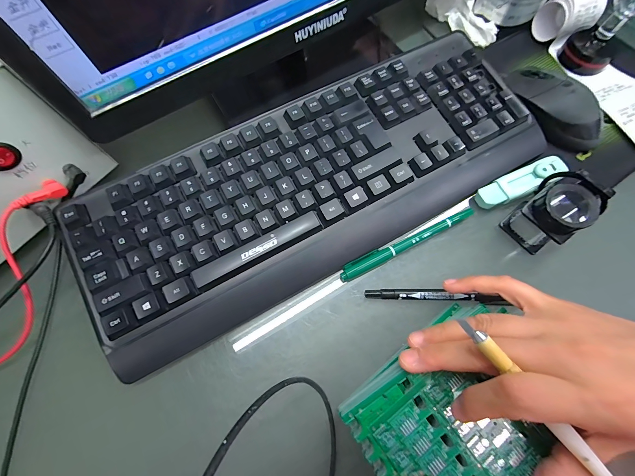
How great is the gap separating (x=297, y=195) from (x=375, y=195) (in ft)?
0.227

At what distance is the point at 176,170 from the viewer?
0.241 meters

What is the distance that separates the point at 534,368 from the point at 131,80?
1.084 feet

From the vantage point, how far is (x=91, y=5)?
37.6 cm

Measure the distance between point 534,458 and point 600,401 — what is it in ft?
0.228

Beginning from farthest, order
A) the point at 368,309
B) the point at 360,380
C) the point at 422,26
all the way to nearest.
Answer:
1. the point at 422,26
2. the point at 368,309
3. the point at 360,380

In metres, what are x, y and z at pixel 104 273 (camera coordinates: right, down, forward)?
(-0.167, 0.028, 0.217)

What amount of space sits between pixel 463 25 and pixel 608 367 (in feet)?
1.295

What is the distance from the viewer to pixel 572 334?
0.159 metres

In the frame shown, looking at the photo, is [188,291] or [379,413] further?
[188,291]

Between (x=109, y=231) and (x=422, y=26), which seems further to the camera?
(x=422, y=26)

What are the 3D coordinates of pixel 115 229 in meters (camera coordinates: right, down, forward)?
(-0.165, -0.007, 0.226)

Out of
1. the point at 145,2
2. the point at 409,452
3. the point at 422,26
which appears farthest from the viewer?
the point at 145,2

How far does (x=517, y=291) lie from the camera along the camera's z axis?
193 mm

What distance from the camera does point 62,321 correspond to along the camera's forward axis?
0.823 feet

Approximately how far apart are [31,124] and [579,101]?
482 mm

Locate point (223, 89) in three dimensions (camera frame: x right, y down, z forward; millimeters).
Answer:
(-105, -167, 312)

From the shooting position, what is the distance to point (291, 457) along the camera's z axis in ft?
0.680

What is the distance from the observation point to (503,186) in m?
0.266

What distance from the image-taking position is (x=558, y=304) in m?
0.183

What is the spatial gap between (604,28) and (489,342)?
15.50 inches

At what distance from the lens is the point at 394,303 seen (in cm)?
24.2

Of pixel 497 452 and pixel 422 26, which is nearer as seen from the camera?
pixel 497 452
